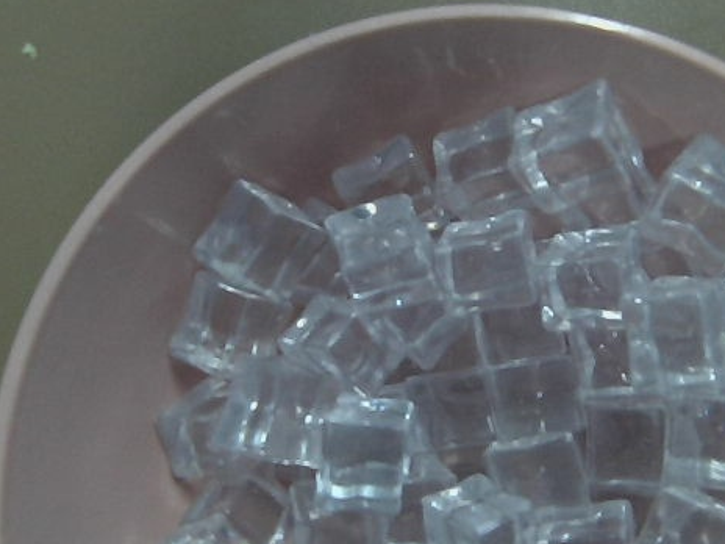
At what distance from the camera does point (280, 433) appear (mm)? 176 mm.
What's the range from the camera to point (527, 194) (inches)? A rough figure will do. 7 in.
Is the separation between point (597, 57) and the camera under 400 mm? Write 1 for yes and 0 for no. 1
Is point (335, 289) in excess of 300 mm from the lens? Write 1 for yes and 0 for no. 0
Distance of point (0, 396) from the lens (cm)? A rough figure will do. 14 cm.
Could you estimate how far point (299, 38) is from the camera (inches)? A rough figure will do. 11 in.
